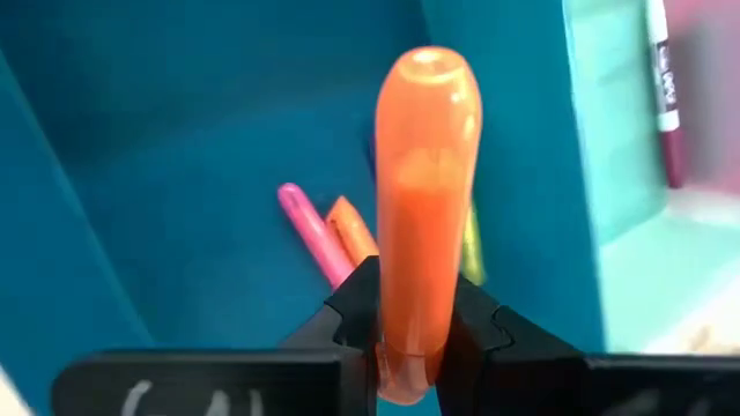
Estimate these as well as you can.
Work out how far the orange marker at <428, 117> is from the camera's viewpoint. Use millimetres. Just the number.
47
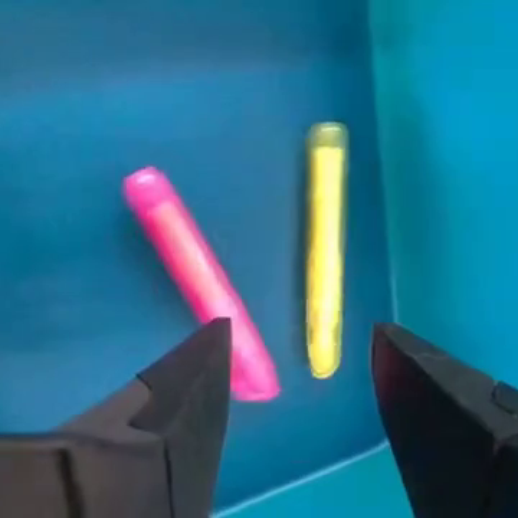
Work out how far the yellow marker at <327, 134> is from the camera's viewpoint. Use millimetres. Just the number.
157
